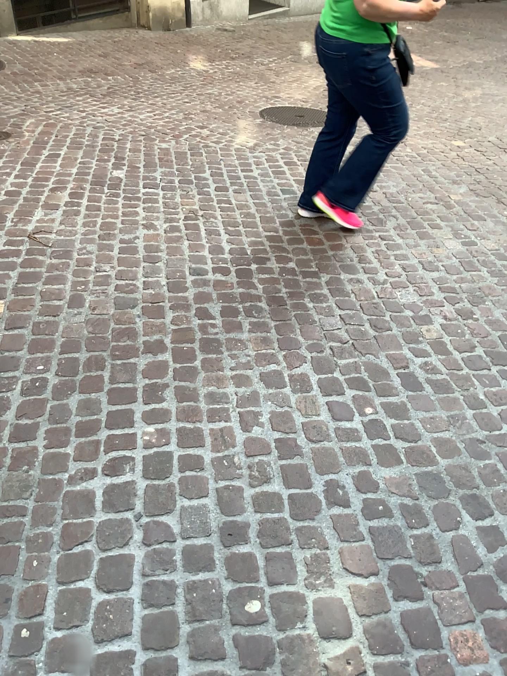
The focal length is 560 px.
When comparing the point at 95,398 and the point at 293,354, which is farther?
the point at 293,354

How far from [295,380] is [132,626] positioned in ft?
3.32

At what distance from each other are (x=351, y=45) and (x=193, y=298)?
4.21ft

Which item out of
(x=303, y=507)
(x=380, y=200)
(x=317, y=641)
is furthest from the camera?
(x=380, y=200)

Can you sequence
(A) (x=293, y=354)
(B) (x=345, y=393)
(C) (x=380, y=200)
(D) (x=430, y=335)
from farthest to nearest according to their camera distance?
(C) (x=380, y=200), (D) (x=430, y=335), (A) (x=293, y=354), (B) (x=345, y=393)

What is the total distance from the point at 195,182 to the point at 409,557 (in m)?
2.57

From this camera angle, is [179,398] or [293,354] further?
[293,354]

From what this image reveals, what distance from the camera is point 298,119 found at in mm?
4832

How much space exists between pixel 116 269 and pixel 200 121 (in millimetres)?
2456

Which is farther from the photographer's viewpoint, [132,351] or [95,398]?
[132,351]

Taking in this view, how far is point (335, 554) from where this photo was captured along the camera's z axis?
154 cm

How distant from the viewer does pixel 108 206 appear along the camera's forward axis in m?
3.05

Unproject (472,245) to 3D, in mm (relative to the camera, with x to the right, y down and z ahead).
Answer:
(1190, -494, 3061)

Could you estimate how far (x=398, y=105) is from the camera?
264cm

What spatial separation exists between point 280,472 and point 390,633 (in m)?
0.55

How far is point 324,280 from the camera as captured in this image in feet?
8.70

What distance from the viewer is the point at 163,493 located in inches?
65.4

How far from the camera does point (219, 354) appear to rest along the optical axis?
2.16 metres

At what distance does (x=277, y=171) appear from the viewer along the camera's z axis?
12.2ft

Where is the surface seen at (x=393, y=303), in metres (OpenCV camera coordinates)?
(0.63, -0.15, 2.54)

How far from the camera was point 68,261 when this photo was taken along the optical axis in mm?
2568

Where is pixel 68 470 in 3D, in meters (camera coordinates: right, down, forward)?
(-0.57, 0.41, 1.71)

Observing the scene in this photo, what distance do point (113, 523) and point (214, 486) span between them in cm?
31
